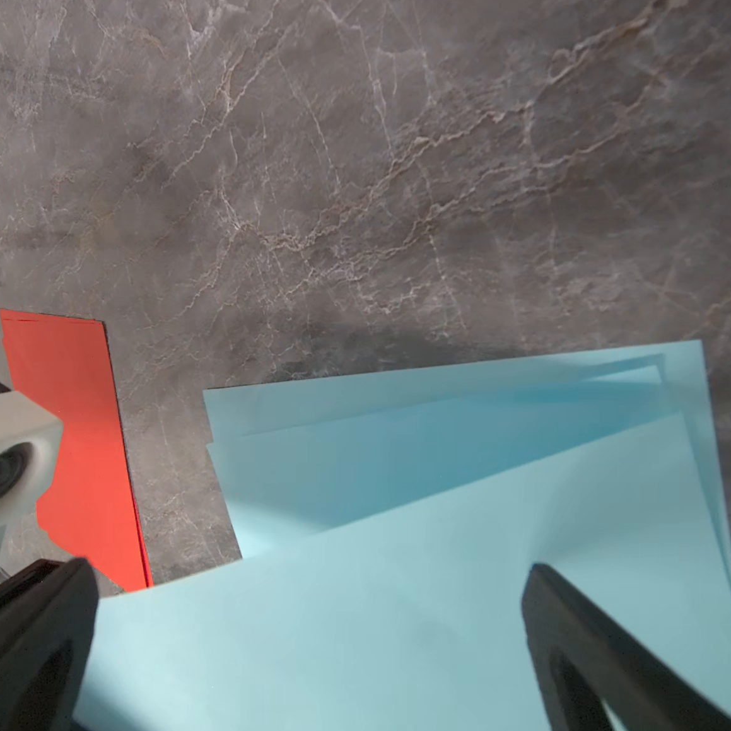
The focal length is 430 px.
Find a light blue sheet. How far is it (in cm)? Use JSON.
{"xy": [310, 478], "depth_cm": 18.2}
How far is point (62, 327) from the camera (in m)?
0.31
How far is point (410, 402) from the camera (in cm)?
14.7
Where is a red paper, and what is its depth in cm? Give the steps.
Position in the image: (58, 354)
Endpoints: (50, 316), (98, 569)
Size in pixels = √((98 - 50)² + (569 - 316)²) = 258 px
Physical size ≈ 19.6 cm
Depth = focal length · physical size / size in pixels = 430 · 19.6 / 258 = 32.7 cm
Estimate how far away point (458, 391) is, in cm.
13.6
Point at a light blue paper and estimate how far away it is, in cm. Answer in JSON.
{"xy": [247, 410], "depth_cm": 19.9}
